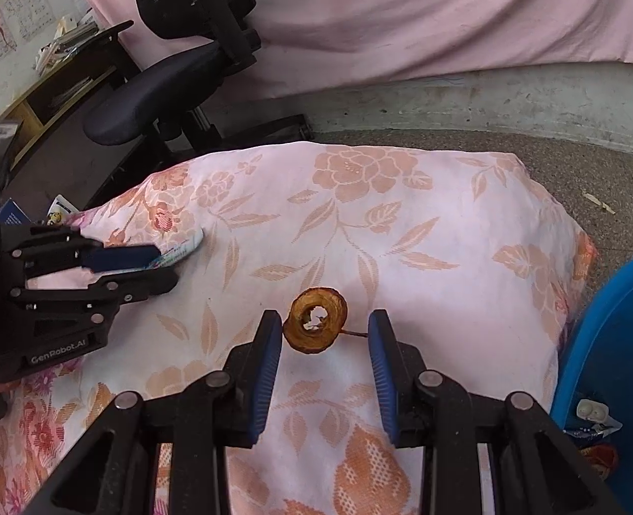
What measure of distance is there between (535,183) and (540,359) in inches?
5.15

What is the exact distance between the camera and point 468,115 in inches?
33.29

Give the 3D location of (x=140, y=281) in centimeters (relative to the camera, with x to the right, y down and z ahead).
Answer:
(-10.2, 1.5, 15.8)

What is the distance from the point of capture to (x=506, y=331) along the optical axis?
0.106 metres

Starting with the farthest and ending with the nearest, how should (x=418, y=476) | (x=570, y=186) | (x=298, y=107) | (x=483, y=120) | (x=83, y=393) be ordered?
(x=298, y=107) → (x=483, y=120) → (x=570, y=186) → (x=83, y=393) → (x=418, y=476)

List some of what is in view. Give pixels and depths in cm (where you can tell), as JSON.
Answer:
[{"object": "black office chair", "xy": [176, 77], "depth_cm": 47.7}, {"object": "small brown dried fruit ring", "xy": [315, 322]}]

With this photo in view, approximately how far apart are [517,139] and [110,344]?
44.28 inches

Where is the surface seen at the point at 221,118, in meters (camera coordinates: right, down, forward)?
(-0.401, -0.579, 1.164)

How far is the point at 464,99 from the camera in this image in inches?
31.73

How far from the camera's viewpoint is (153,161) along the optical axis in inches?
52.83

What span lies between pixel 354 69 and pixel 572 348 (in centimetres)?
88.7

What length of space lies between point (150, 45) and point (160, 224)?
1000 millimetres

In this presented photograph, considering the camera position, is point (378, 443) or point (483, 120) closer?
point (378, 443)

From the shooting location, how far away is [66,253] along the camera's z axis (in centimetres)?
14.8

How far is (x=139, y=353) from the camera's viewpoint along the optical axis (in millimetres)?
148

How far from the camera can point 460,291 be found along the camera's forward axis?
0.123 m

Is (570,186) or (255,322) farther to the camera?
(570,186)

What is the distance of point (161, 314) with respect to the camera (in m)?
0.167
